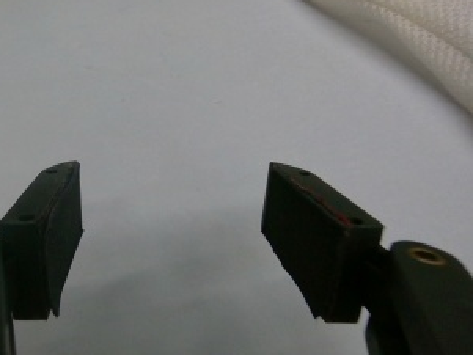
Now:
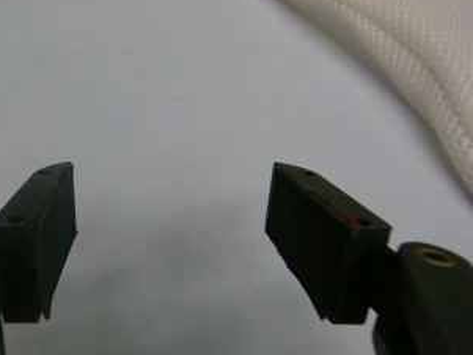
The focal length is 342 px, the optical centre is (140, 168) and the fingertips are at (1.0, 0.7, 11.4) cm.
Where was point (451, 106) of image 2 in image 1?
out of view
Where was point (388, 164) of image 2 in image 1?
[437, 162]
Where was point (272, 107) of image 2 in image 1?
[311, 109]
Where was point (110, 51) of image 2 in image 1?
[149, 59]
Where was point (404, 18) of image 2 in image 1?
[449, 16]
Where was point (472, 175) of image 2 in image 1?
out of view
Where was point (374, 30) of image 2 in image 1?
[417, 30]
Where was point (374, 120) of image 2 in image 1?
[421, 119]
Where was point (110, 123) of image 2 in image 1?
[148, 126]
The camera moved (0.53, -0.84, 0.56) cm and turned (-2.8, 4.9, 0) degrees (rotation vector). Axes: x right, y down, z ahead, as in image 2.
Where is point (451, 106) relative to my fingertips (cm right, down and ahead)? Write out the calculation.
Same point in image 1: out of view, so can't triangulate
Estimated depth ≈ 17.0 cm
Right of the camera = (x - centre x) · depth / focal length = (451 - 140) · 17.0 / 342 = 15.5 cm
Down from the camera = (y - centre y) · depth / focal length = (106 - 168) · 17.0 / 342 = -3.1 cm
Offset = (right, down, depth) - fingertips = (15.5, -3.1, 17.0) - (1.0, 0.7, 11.4) = (14.5, -3.8, 5.6) cm
Between the fingers? no
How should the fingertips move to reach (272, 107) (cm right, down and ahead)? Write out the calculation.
Same point in image 1: (311, 109)
Lens distortion: small
Without the rotation = (311, 109) rotated by (2.8, -4.9, 0) degrees = (277, 94)
Parallax in y = 94 - 107 = -13 px
Pixels from centre = 94 - 168 = -74 px
Depth = (focal length · move down - pixels from centre · move ahead) / parallax = (342 · (-0.84) - (-74) · 0.56) / (-13) = (-287.28 - (-41.44)) / (-13) = -245.84 / (-13) = 18.9 cm
Right of the camera = (x - centre x) · depth / focal length = (272 - 140) · 18.9 / 342 = 7.3 cm
Down from the camera = (y - centre y) · depth / focal length = (107 - 168) · 18.9 / 342 = -3.4 cm
Offset = (right, down, depth) - fingertips = (7.3, -3.4, 18.9) - (1.0, 0.7, 11.4) = (6.3, -4.1, 7.5) cm
Between the fingers? no
